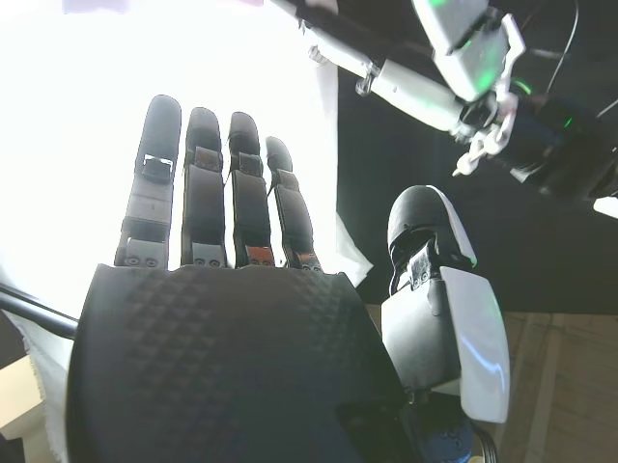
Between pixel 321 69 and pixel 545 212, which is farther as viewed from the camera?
pixel 545 212

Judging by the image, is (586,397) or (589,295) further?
(586,397)

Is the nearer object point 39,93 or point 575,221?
point 39,93

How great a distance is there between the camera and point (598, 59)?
24.20 inches

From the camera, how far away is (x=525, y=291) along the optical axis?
0.88 meters

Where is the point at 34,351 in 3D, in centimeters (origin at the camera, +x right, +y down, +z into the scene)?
(-35.8, 14.4, 37.6)

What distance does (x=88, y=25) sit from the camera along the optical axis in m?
0.35

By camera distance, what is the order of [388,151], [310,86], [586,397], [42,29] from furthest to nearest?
[586,397]
[388,151]
[310,86]
[42,29]

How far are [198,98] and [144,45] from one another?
0.09 metres

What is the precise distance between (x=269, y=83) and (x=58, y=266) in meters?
0.42

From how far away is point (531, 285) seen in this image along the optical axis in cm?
86.4

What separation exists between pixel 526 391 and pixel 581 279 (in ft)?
5.11

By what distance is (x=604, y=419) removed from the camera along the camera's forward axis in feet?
6.22

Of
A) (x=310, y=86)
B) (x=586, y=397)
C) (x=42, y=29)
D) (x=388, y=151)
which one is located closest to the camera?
(x=42, y=29)

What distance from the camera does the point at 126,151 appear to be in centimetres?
40.6

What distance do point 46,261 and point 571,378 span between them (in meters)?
2.81

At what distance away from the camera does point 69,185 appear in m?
0.37

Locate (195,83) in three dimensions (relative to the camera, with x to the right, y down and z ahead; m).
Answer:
(-0.172, -0.233, 0.445)

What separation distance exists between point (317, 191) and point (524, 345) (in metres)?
2.19

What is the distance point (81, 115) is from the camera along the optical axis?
14.33 inches

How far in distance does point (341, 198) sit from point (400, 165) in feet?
0.58

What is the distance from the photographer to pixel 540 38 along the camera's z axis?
635 mm

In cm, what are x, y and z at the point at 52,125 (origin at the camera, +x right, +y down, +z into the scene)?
(-30.7, -13.6, 34.8)
